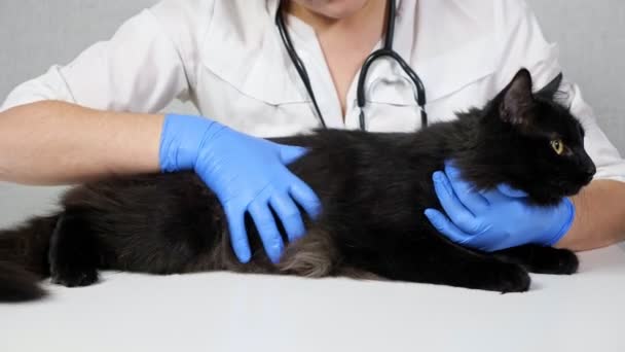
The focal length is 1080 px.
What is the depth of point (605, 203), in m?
1.289
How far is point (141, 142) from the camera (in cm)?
120.9
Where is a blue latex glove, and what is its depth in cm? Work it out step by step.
Position in the image: (242, 178)
Opposite edges: (166, 116), (303, 230)
Size in pixels = √((303 − 166)² + (230 − 116)²) = 178 px
Physical size ≈ 19.5 cm
Distance from the camera = focal length × physical size ÷ size in pixels = 1080 × 19.5 ÷ 178 = 118.3 cm
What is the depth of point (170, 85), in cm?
137.8
